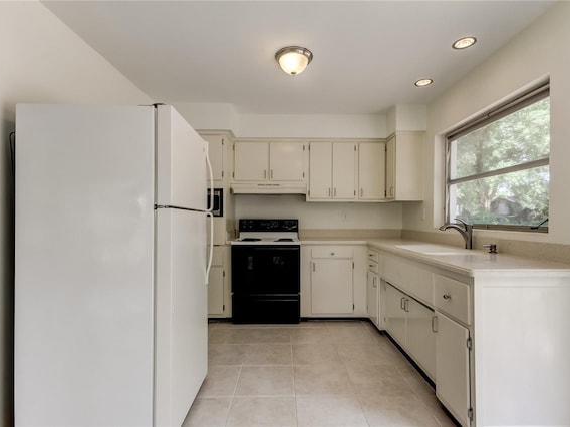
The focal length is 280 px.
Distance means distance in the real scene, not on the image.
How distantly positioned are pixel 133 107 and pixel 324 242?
228cm

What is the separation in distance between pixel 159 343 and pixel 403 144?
290 centimetres

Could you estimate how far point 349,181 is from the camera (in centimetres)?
331

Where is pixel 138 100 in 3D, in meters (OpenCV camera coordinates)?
(-1.37, -1.06, 2.63)

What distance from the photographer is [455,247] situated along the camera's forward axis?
2.39 meters

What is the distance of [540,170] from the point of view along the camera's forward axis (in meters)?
1.73

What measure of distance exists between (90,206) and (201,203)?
644mm

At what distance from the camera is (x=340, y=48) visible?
194 cm

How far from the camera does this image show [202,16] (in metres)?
1.65

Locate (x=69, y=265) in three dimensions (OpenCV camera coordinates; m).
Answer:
(-0.98, 0.23, 1.28)

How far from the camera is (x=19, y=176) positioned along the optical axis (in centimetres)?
128

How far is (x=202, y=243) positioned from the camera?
184cm

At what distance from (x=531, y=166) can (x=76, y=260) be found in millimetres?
2650

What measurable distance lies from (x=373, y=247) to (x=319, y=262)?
0.62 metres

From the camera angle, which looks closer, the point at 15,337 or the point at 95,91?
the point at 15,337

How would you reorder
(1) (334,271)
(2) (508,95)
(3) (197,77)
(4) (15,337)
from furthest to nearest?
(1) (334,271), (3) (197,77), (2) (508,95), (4) (15,337)

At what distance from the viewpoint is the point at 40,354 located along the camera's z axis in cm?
127

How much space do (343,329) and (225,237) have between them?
1600 mm

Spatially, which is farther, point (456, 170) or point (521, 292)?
point (456, 170)

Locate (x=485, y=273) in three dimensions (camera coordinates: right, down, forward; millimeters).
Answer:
(957, 285, 1308)

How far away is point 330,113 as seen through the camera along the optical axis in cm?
324

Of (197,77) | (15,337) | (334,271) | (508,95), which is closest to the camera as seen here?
(15,337)

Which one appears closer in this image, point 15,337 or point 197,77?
point 15,337
